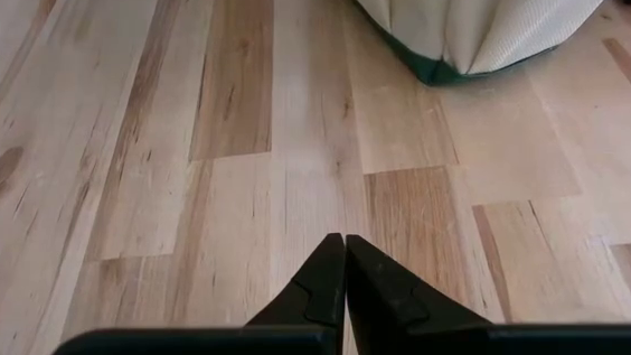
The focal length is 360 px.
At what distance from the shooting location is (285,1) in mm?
247

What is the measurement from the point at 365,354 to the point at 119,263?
0.128m

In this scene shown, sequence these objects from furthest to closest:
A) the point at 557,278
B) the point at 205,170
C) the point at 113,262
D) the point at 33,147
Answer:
the point at 33,147
the point at 205,170
the point at 113,262
the point at 557,278

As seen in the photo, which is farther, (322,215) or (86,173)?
(86,173)

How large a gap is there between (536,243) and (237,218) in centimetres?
12.5

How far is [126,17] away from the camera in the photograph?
26.2 centimetres

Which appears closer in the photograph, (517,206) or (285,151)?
(517,206)

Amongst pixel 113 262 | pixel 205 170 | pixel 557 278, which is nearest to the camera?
pixel 557 278

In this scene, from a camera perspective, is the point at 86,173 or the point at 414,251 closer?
the point at 414,251

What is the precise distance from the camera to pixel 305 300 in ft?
0.212

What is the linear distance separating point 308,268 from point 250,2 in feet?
0.744

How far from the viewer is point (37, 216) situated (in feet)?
0.588

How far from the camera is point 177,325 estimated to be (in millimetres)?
143

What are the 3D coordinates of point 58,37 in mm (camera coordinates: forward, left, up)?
(259, 185, 101)

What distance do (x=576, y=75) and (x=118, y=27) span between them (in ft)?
0.944

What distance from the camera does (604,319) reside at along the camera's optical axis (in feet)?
0.409

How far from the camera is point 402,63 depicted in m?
0.202

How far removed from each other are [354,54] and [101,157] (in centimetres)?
15.2

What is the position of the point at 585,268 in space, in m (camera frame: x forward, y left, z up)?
(0.134, -0.101, -0.034)

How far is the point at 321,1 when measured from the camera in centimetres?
24.2

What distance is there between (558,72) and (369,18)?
0.109m

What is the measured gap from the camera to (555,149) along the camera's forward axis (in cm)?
16.2

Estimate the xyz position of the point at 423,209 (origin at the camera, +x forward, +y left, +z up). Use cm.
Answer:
(15.5, -4.6, -1.4)
